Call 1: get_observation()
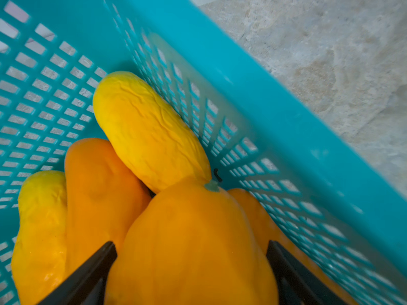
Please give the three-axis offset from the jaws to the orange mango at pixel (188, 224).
0.3 centimetres to the left, 3.1 centimetres up, 1.2 centimetres back
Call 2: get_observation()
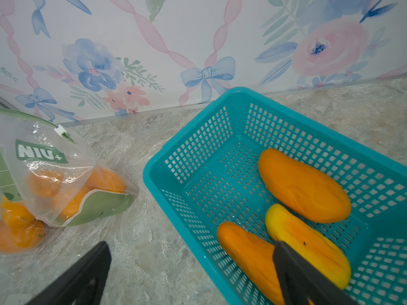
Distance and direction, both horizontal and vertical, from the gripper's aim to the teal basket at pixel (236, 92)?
8.4 centimetres to the right, 3.4 centimetres up
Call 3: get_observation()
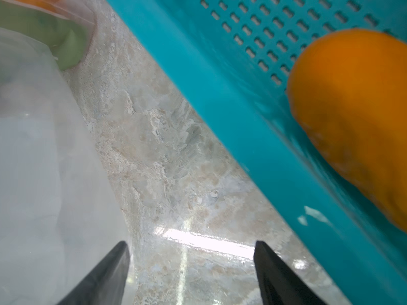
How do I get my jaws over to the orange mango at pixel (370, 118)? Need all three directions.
6.8 centimetres to the right, 6.9 centimetres up, 0.3 centimetres forward
